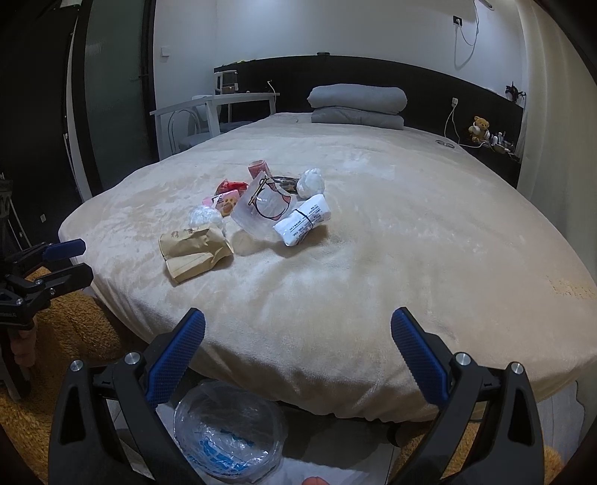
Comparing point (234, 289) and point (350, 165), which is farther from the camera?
point (350, 165)

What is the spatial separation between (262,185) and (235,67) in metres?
2.266

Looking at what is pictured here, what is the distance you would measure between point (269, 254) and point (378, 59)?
2.018 metres

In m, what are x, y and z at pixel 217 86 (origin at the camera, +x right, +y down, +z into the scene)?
(-0.629, -1.306, 1.441)

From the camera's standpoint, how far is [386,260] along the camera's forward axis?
0.282 m

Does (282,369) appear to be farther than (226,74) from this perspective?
No

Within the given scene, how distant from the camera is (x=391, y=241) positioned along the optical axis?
311 mm

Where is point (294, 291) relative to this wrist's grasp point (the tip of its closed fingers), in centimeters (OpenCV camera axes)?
(-0.2, 1.2, 12.3)

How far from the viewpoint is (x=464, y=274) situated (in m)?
0.254

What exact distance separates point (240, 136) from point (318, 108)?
0.787m

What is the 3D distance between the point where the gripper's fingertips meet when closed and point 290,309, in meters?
0.108

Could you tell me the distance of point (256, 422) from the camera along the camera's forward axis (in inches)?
18.23

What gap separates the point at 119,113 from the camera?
1009 mm

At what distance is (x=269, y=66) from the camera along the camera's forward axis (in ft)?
5.280

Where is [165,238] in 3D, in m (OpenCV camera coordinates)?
(-0.165, -0.012, 0.258)

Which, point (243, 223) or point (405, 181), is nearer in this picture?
point (243, 223)

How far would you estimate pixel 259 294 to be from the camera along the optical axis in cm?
24.9

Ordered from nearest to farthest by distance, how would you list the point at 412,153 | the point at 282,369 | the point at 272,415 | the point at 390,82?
1. the point at 282,369
2. the point at 272,415
3. the point at 412,153
4. the point at 390,82

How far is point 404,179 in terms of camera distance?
1.613 ft

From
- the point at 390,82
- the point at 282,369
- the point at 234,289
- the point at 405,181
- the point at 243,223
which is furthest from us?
the point at 390,82

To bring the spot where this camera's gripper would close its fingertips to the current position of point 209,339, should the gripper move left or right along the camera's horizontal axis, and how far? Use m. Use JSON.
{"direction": "left", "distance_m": 0.095}

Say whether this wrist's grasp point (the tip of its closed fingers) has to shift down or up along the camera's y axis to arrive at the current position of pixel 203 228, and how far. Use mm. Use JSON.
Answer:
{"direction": "up", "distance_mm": 61}

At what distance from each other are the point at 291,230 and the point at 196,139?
1590 mm

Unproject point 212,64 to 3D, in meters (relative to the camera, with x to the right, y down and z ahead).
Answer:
(-0.846, -1.872, 1.665)

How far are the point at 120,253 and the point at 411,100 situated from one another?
6.874ft

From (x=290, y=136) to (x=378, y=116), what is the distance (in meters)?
0.801

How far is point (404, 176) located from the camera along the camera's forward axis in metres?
0.508
